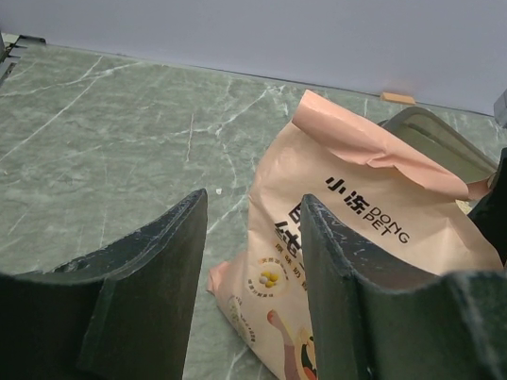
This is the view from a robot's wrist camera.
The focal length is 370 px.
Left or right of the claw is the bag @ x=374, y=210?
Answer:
right
